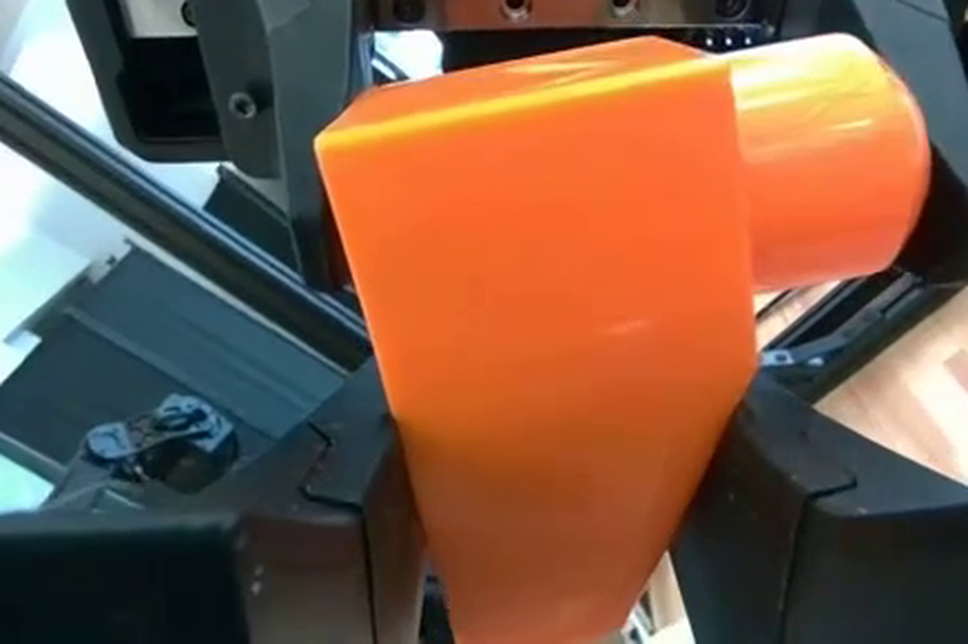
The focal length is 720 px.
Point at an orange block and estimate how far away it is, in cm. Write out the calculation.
Pixel: (550, 291)
Edge pixels: (388, 391), (897, 246)
Apparent size = sqrt((897 - 388)^2 + (391 - 246)^2) = 529 px
Actual size ≈ 6.0 cm
Distance = focal length * actual size / apparent size = 720 * 6.0 / 529 = 8.2 cm
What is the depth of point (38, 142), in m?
0.52
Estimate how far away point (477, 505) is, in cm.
8.4
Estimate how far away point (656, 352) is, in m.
0.08
